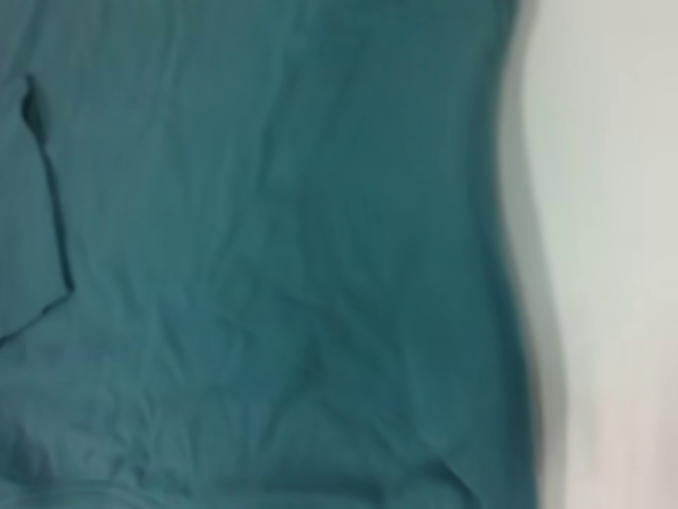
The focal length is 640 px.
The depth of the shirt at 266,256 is 13.2 inches.
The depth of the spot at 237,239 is 13.7 inches.
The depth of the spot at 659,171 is 9.2 inches.
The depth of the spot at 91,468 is 15.1 inches.
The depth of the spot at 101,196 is 16.6 inches.
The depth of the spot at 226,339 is 13.4 inches.
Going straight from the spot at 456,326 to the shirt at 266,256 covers 4.5 inches.
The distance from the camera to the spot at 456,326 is 10.6 inches.
